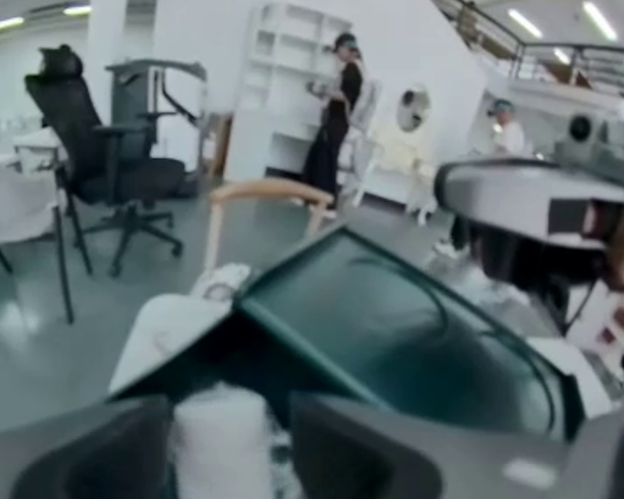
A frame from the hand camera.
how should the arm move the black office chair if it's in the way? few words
Push it slowly; it rolls on casters.
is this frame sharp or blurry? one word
Blurry
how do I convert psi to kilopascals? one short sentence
Multiply the psi value by about 6.895 to get kilopascals.
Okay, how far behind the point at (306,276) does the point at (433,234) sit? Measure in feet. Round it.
10 feet
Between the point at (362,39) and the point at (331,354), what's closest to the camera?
the point at (331,354)
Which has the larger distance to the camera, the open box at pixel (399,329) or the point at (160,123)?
the point at (160,123)
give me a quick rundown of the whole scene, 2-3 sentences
The view is from a gripper in a bright, white-walled indoor space with a grey floor, with a dark green box-like container right in front. Behind it are a wooden-backed chair, a black office chair and white shelving. Two people in caps are in the background, and there's a railing along an upper level at the top right.
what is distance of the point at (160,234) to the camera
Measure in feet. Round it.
4 feet
